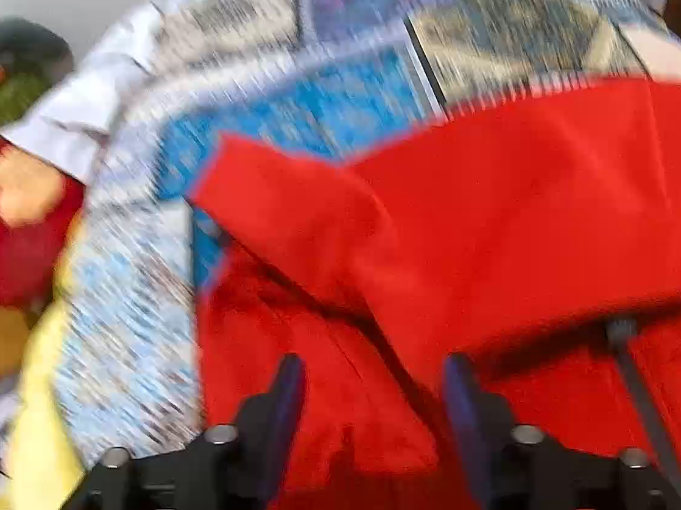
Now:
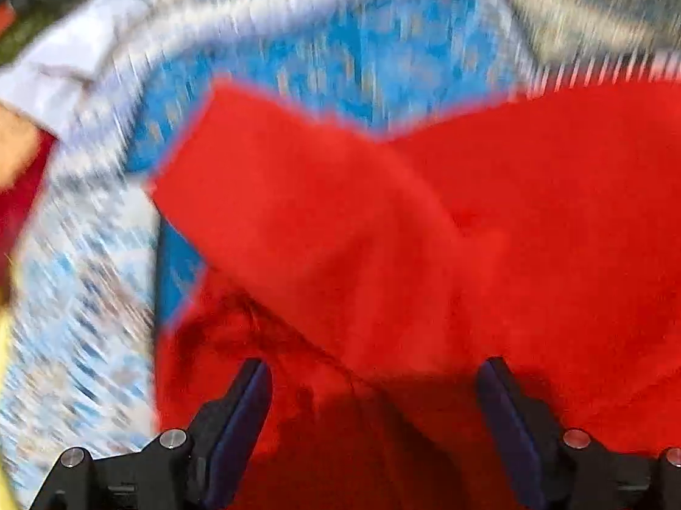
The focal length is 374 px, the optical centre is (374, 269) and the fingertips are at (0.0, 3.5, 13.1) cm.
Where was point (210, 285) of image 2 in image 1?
[231, 264]
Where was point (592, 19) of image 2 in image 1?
[486, 63]
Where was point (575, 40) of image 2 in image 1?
[472, 81]
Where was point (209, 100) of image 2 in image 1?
[223, 149]
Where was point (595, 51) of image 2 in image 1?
[488, 86]
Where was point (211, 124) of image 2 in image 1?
[228, 160]
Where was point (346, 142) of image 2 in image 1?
[318, 169]
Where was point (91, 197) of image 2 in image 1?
[133, 217]
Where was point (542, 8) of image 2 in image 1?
[447, 61]
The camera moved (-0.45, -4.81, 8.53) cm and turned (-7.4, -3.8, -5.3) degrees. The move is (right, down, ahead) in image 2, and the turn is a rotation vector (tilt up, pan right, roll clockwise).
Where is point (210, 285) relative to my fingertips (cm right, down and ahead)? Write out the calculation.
In image 1: (231, 264)
Lens distortion: small
Without the rotation = (231, 264) rotated by (7.4, 3.8, 5.3) degrees = (260, 204)
Parallax in y = 204 - 285 = -81 px
Pixels from centre = 204 - 269 = -65 px
Depth = (focal length * move down - pixels from centre * move ahead) / parallax = (374 * (-4.81) - (-65) * 8.53) / (-81) = (-1798.94 - (-554.45)) / (-81) = -1244.49 / (-81) = 15.4 cm
Right of the camera: about -7.2 cm
Down from the camera: about 0.7 cm
Offset = (right, down, depth) - fingertips = (-7.2, 0.7, 15.4) - (0.0, 3.5, 13.1) = (-7.2, -2.8, 2.3) cm
Between the fingers? no
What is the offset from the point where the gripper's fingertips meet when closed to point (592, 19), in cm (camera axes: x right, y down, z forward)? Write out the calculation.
In image 1: (486, 63)
Lens distortion: too large to triangulate
Depth by eye: about 17.0 cm
Right of the camera: about 14.1 cm
Down from the camera: about -16.2 cm
Offset = (right, down, depth) - fingertips = (14.1, -16.2, 17.0) - (0.0, 3.5, 13.1) = (14.1, -19.7, 3.9) cm
Between the fingers? no
